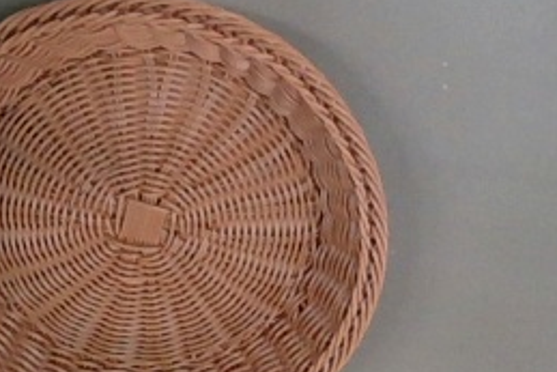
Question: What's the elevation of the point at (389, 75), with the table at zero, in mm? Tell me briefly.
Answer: It's 0 millimeters up.

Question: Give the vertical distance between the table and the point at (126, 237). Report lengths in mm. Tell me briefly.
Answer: Its height is 17 millimeters.

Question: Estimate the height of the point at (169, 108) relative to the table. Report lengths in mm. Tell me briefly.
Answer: It's 17 millimeters up.

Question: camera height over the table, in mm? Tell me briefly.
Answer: It's 510 millimeters up.

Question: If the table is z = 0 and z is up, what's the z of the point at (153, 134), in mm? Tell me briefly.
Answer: It's 17 millimeters up.

